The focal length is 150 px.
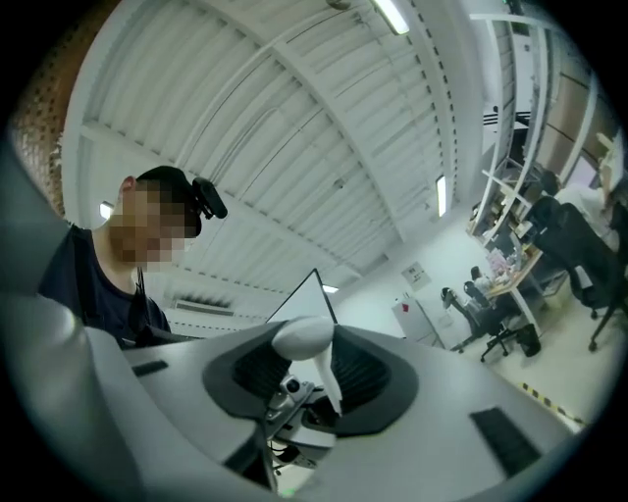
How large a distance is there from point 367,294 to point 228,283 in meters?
3.350

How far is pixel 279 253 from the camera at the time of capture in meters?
2.649

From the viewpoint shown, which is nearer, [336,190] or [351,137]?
[351,137]

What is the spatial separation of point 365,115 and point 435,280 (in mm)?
3406

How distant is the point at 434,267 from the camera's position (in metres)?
2.812

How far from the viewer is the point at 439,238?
292.0 cm

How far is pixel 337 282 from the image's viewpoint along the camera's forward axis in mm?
4320

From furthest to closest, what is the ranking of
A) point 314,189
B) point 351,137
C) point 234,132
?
point 314,189
point 351,137
point 234,132

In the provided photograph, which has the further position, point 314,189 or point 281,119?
point 314,189

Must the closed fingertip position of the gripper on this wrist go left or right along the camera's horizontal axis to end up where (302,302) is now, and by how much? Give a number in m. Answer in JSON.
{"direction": "left", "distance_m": 0.070}

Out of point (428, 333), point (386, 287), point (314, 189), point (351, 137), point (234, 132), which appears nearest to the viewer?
point (234, 132)

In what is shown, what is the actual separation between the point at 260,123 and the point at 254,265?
225.8cm

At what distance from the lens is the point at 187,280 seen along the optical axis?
7.008 feet

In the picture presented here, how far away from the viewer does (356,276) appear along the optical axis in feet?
12.706

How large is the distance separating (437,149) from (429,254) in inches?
89.38

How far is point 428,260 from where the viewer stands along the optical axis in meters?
2.948

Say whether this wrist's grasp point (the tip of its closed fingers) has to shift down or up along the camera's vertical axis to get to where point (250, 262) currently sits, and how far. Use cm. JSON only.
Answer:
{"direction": "down", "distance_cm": 20.3}

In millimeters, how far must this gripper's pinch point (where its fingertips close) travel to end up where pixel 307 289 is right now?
1017

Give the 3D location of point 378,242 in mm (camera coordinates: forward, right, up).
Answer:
(3395, 1587, 137)

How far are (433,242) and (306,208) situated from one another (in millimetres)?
3152

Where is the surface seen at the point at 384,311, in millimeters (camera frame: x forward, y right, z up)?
(3237, 1742, -1535)

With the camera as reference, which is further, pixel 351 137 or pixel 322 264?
pixel 322 264

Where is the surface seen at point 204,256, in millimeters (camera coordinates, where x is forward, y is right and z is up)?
(2129, -1782, -133)

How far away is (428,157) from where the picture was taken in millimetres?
1972

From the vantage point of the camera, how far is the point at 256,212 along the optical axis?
1.845 metres

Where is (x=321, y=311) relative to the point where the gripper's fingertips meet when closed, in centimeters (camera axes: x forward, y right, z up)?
(82.0, 6.5, -36.1)

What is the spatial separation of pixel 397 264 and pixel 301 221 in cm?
271.9
